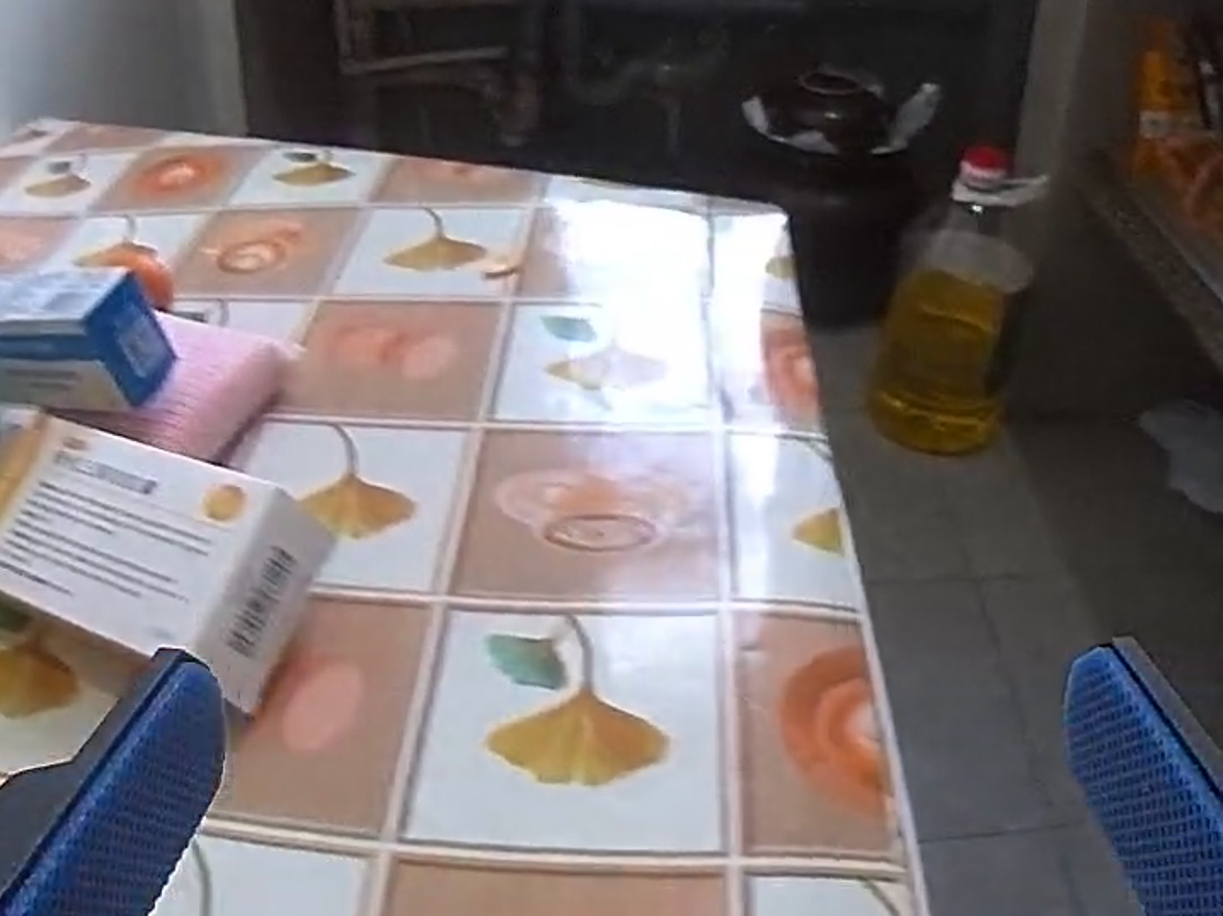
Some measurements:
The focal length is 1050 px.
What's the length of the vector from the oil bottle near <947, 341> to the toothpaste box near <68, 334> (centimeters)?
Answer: 95.2
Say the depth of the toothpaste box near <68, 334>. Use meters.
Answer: 0.336
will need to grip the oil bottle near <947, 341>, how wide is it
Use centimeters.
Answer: 14.0
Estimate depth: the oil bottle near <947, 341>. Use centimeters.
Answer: 112.3
